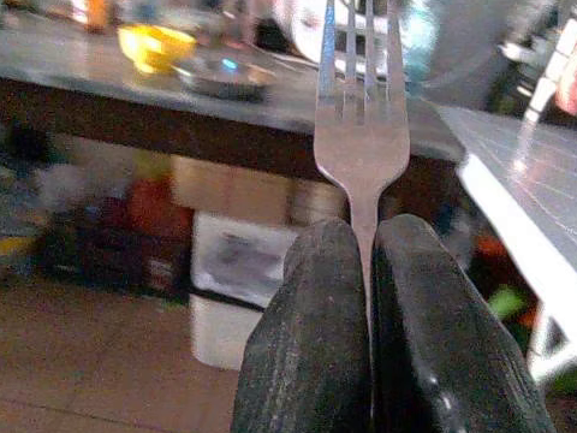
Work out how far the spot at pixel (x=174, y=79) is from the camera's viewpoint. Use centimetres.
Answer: 77.2 cm
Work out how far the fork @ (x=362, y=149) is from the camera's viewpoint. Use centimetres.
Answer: 12.1 cm
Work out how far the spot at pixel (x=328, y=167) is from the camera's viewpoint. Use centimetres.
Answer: 11.8 cm
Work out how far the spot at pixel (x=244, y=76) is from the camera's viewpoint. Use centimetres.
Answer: 77.4 cm
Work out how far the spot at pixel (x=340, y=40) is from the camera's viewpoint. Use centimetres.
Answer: 15.8 cm
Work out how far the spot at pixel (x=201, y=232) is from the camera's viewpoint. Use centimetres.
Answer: 128.6 cm
